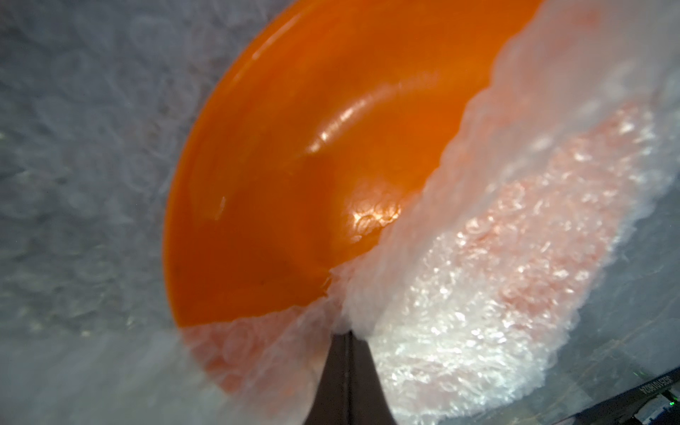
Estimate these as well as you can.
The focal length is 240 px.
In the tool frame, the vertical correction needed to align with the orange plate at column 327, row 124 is 3 inches up.
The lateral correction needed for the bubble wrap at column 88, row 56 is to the left.
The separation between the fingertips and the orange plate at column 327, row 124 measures 3 inches.
